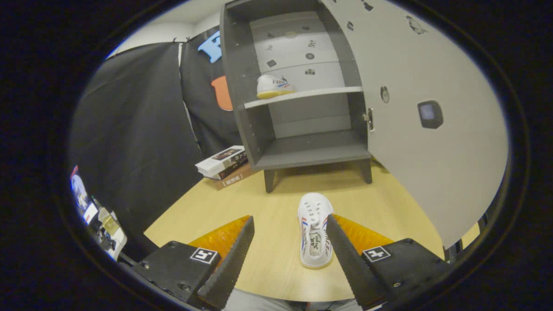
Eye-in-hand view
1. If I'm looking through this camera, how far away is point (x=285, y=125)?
It's 65.8 cm away.
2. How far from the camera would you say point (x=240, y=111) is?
41.1 cm, roughly.
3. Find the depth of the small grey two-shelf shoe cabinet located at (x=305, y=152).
Its depth is about 46.3 cm.
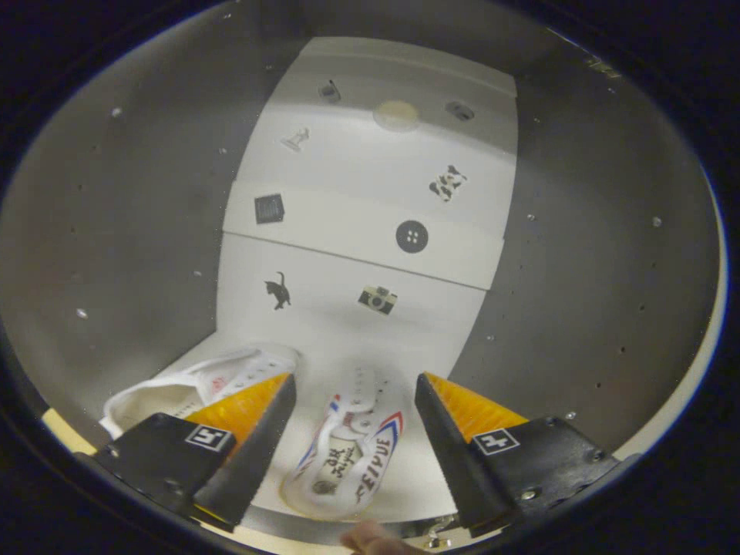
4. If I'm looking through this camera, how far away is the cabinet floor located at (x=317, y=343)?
It's 29.5 cm away.
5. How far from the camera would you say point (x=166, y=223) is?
15.9 cm, roughly.
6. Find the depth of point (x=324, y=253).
Its depth is about 27.1 cm.
